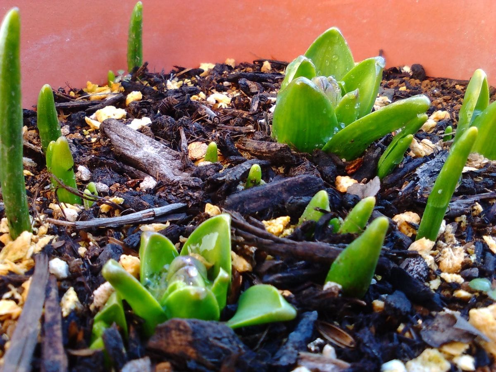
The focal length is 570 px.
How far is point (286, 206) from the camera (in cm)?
19.8
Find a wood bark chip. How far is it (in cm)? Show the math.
Pixel: (144, 152)
Edge pixels: (101, 125), (192, 180)
Apparent size = √((192 − 101)² + (180 − 125)²) = 106 px
Actual size ≈ 4.5 cm
Depth = focal length × actual size / apparent size = 570 × 4.5 / 106 = 24.2 cm
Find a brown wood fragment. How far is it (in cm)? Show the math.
Pixel: (273, 194)
Edge pixels: (225, 207), (323, 181)
Apparent size = √((323 − 225)² + (207 − 181)²) = 101 px
Actual size ≈ 3.6 cm
Depth = focal length × actual size / apparent size = 570 × 3.6 / 101 = 20.3 cm
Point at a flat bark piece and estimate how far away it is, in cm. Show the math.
Pixel: (122, 218)
Edge pixels: (49, 222), (185, 206)
Apparent size = √((185 − 49)² + (222 − 206)²) = 137 px
Actual size ≈ 4.9 cm
Depth = focal length × actual size / apparent size = 570 × 4.9 / 137 = 20.4 cm
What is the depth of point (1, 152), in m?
0.17
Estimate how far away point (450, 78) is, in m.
0.31
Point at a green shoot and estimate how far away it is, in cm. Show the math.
Pixel: (446, 186)
Edge pixels: (417, 239), (473, 126)
Apparent size = √((473 − 417)² + (239 − 126)²) = 126 px
Actual size ≈ 4.0 cm
Depth = focal length × actual size / apparent size = 570 × 4.0 / 126 = 18.1 cm
